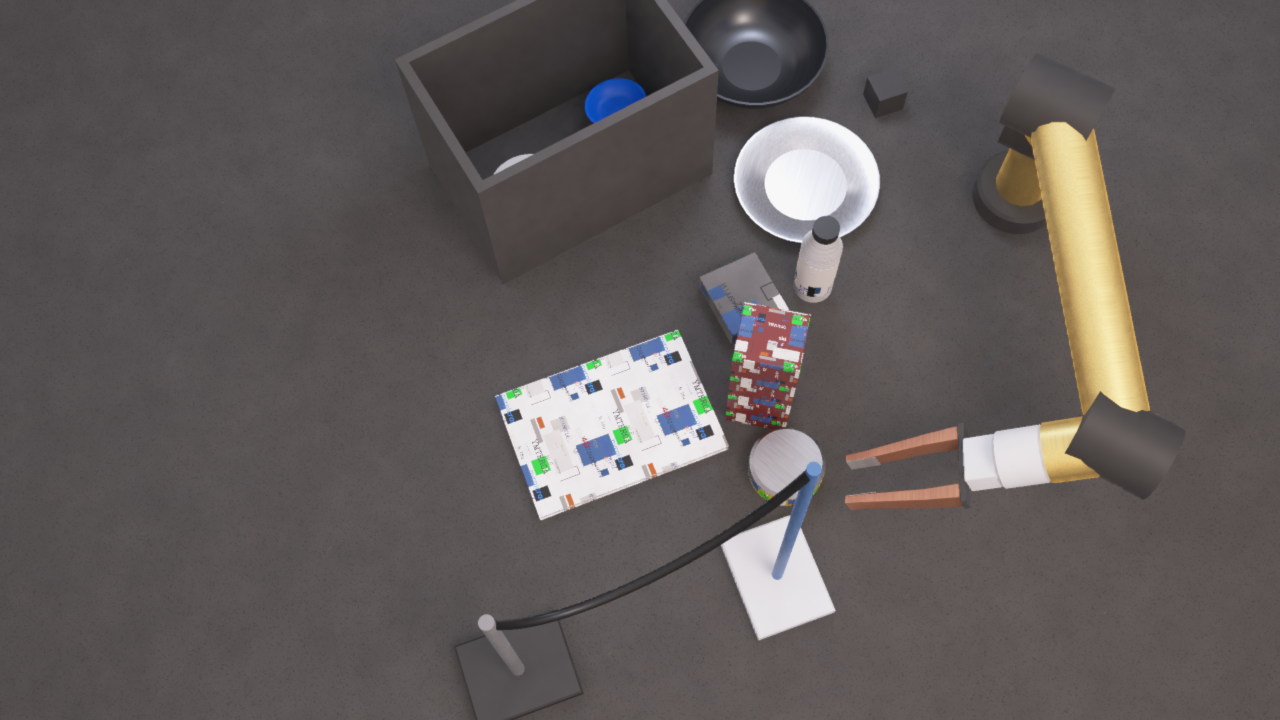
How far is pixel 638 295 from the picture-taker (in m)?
1.54

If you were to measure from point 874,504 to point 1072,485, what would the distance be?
27.3 cm

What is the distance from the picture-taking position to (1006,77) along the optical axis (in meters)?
1.65

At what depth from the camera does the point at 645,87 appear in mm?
1633

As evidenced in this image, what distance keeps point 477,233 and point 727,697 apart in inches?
24.08

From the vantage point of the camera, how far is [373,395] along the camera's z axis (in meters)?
1.50

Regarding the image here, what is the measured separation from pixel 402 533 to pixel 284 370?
25.3 centimetres

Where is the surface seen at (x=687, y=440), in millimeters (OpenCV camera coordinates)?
(54, 92, 1454)

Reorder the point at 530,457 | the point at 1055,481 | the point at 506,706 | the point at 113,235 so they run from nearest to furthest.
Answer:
the point at 1055,481, the point at 506,706, the point at 530,457, the point at 113,235

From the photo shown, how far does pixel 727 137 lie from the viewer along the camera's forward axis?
162.2cm

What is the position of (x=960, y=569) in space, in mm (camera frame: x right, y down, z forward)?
(354, 231, 1401)

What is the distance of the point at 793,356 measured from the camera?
4.268 feet

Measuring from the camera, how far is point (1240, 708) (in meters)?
1.34

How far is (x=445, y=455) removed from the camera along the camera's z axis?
57.67 inches

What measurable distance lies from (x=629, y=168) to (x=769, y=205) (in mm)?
202

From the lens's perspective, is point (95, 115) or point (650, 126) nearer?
point (650, 126)

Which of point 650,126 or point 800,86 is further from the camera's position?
point 800,86
